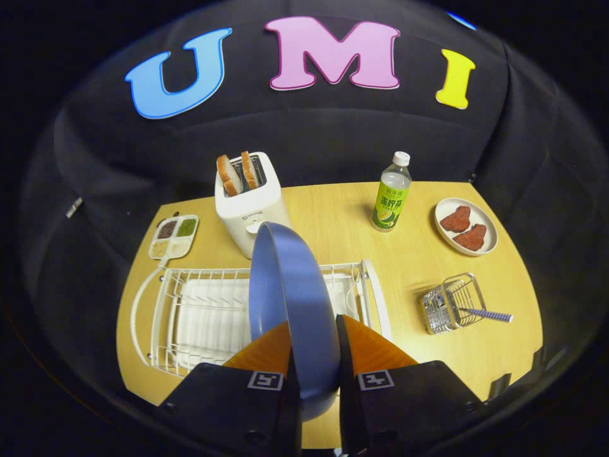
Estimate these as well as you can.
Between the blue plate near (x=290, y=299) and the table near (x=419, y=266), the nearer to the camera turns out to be the blue plate.
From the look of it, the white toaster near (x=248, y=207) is 330 mm from the camera.
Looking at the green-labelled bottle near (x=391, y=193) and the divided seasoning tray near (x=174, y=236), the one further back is the divided seasoning tray.
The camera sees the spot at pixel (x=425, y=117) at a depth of 481 mm.
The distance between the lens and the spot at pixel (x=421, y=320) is 308 mm.
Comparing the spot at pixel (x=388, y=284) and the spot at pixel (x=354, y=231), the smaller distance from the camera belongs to the spot at pixel (x=388, y=284).
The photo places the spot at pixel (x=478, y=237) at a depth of 392 mm.
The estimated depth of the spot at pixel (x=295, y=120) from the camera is 484 mm.
